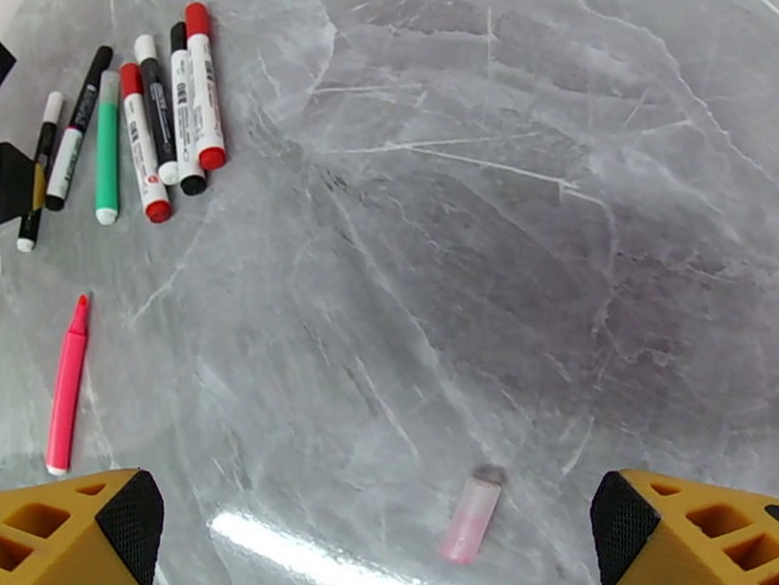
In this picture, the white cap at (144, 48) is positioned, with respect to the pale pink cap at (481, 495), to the left.
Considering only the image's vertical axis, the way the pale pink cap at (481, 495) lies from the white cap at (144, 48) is down.
